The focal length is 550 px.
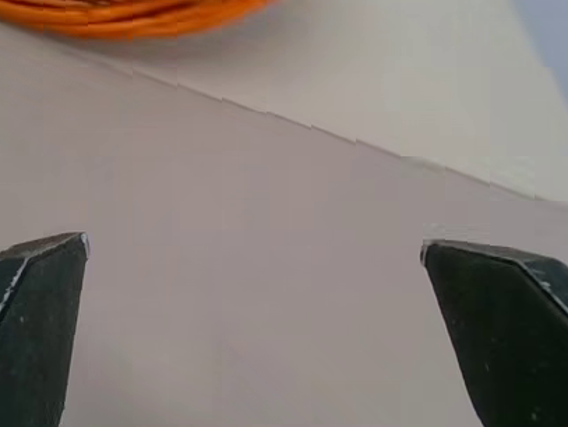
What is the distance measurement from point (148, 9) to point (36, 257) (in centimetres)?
21.3

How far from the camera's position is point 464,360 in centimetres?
9.6

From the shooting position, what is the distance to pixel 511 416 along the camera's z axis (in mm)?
82

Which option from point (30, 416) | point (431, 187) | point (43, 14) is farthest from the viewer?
point (431, 187)

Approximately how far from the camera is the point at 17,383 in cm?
6.4

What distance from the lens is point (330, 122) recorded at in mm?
315

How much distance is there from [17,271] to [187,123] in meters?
0.199

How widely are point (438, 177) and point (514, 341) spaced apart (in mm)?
258

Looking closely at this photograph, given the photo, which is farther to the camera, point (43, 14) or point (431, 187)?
point (431, 187)

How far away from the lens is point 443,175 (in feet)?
1.098

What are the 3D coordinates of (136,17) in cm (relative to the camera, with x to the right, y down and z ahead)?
(-7.1, -9.5, 26.2)

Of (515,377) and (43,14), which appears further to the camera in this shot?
(43,14)

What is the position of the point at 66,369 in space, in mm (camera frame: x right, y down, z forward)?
(-35, 25, 85)

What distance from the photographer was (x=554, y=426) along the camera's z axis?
7.3 centimetres

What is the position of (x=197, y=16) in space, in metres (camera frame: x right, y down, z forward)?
(-0.044, -0.101, 0.281)

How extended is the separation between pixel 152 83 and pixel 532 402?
9.14 inches

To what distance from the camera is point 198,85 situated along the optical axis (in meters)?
0.282

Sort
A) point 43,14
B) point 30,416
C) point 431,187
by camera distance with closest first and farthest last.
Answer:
point 30,416 → point 43,14 → point 431,187

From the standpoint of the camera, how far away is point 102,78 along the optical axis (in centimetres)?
25.4

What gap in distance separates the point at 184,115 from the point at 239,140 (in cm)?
2.9

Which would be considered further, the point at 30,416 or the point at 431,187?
the point at 431,187

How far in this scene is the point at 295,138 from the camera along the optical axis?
0.292 meters
